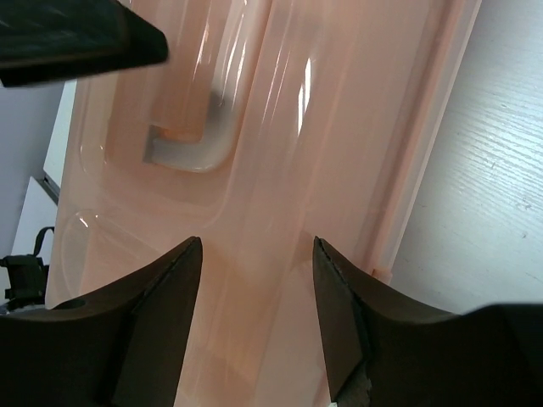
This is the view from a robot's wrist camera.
[request] Is the spot at <491, 21> in front of the spot at <85, 19>, as seen from the camera? (Y/N)
[reply] N.
[request] How distant is the spot at <491, 21> from the spot at <370, 393>?
[reply] Close to 321 mm.
[request] how far is it the spot at <517, 210> to the spot at <85, 19>
[reply] 303 mm or so.
[request] What's the as-the-crow-flies distance from the spot at <32, 229> to the spot at <14, 295>?
[reply] 301 mm
